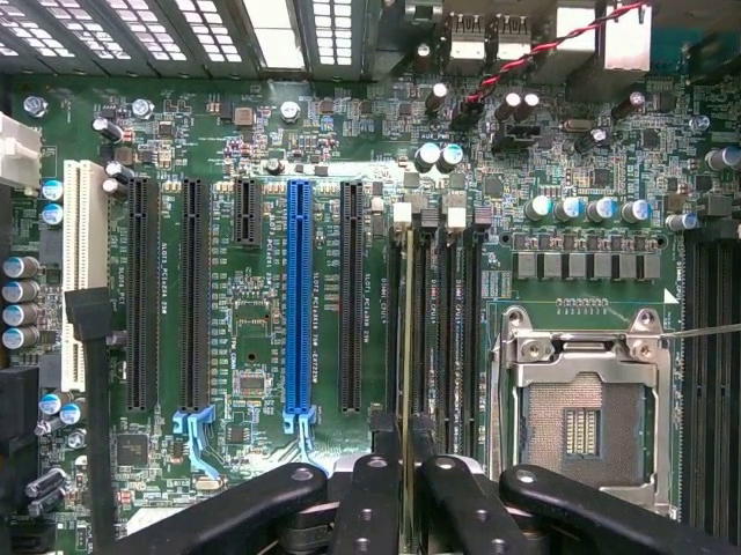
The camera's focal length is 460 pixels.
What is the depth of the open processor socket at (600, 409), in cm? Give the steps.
True span ≈ 7.6 cm
Endpoints: (492, 407), (671, 411)
Span in pixels = √((671 - 492)² + (411 - 407)²) = 179 px
Depth = focal length · true span / span in pixels = 460 · 7.6 / 179 = 19.5 cm
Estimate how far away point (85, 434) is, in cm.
18.0
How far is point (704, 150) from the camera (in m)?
0.192
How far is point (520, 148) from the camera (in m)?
0.188
